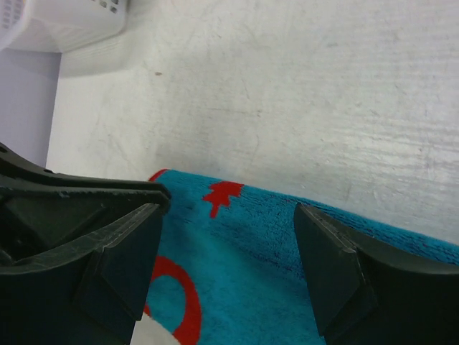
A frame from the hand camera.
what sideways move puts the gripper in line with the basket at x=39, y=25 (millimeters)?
199 millimeters to the left.

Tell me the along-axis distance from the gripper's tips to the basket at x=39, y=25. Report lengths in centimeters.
23.0 centimeters ahead.

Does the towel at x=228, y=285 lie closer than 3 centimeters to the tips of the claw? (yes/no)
No.

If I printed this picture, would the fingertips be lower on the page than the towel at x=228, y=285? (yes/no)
No.

